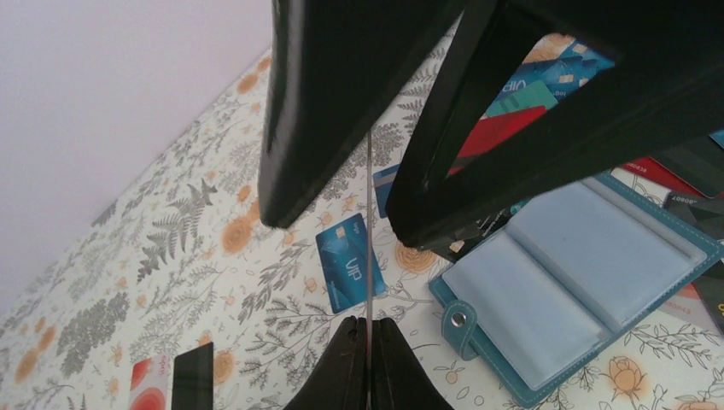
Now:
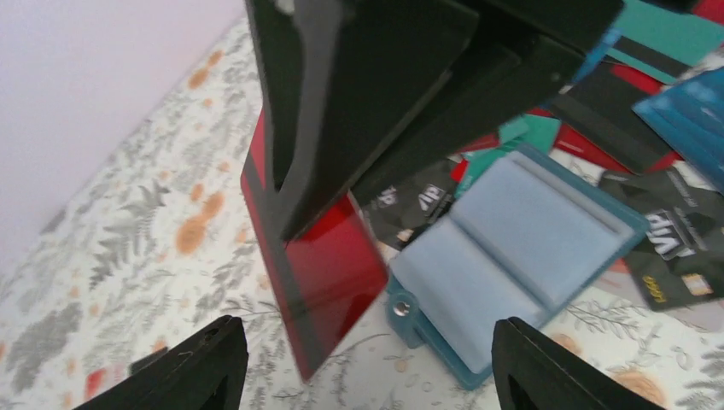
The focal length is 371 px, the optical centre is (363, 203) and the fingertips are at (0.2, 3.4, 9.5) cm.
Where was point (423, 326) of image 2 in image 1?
[478, 339]
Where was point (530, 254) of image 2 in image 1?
[593, 273]
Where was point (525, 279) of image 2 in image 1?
[586, 298]
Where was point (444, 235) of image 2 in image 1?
[500, 248]
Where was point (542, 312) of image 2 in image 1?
[604, 333]
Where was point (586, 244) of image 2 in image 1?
[655, 266]
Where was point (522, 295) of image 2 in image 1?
[582, 315]
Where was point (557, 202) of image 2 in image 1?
[623, 222]
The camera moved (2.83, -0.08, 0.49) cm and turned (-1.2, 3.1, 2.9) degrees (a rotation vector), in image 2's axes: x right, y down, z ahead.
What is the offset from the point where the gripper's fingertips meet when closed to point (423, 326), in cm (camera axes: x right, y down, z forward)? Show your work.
Same point in image 1: (478, 339)
Lens distortion: small
With the camera's turn undone = (478, 339) rotated by (1.2, -3.1, -2.9) degrees = (462, 323)
Shift in x = 462 − 423 = 39 px
Pixels from centre = 462 − 363 = 99 px
Depth = (focal length × move right − pixels from centre × move ahead) / shift = (371 × 2.83 − 99 × 0.49) / 39 = (1049.93 − 48.51) / 39 = 1001.42 / 39 = 25.7 cm
Right of the camera = (x − centre x) × depth / focal length = (423 − 363) × 25.7 / 371 = 4.2 cm
Down from the camera = (y − centre y) × depth / focal length = (326 − 203) × 25.7 / 371 = 8.5 cm
Offset = (right, down, depth) − fingertips = (4.2, 8.5, 25.7) − (0.2, 3.4, 9.5) = (4.0, 5.1, 16.2) cm
Between the fingers? no
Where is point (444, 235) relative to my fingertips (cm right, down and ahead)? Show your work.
Same point in image 1: (500, 248)
Lens distortion: small
With the camera's turn undone = (500, 248) rotated by (1.2, -3.1, -2.9) degrees = (479, 233)
Shift in x = 479 − 444 = 35 px
Pixels from centre = 479 − 363 = 116 px
Depth = (focal length × move right − pixels from centre × move ahead) / shift = (371 × 2.83 − 116 × 0.49) / 35 = (1049.93 − 56.84) / 35 = 993.09 / 35 = 28.4 cm
Right of the camera = (x − centre x) × depth / focal length = (444 − 363) × 28.4 / 371 = 6.2 cm
Down from the camera = (y − centre y) × depth / focal length = (235 − 203) × 28.4 / 371 = 2.4 cm
Offset = (right, down, depth) − fingertips = (6.2, 2.4, 28.4) − (0.2, 3.4, 9.5) = (6.0, -1.0, 18.9) cm
Between the fingers? no
